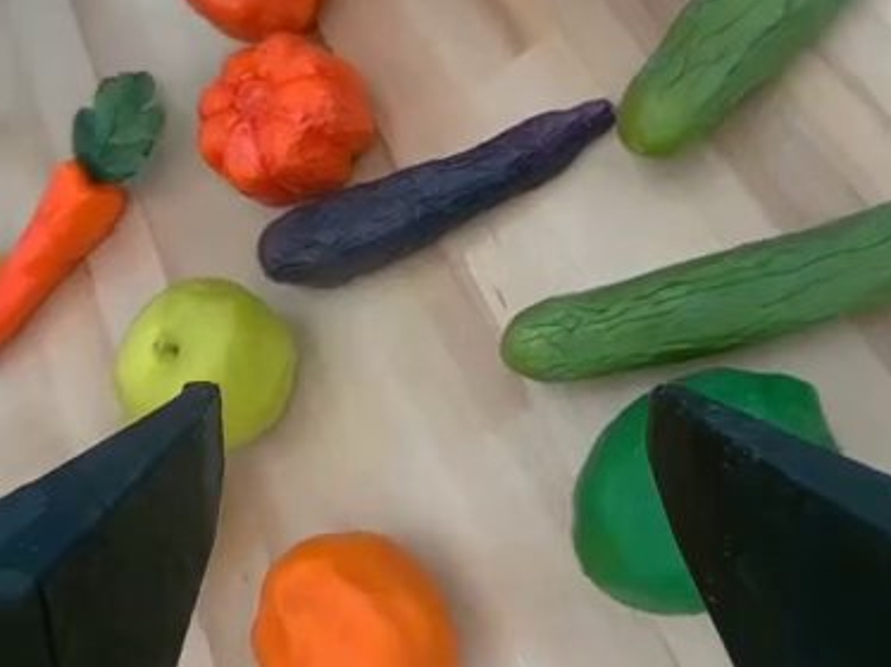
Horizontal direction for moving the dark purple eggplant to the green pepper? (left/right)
right

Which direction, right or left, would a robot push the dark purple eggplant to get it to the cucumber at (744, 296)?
right

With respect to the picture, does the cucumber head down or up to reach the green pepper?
down

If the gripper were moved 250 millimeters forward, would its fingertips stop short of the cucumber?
no

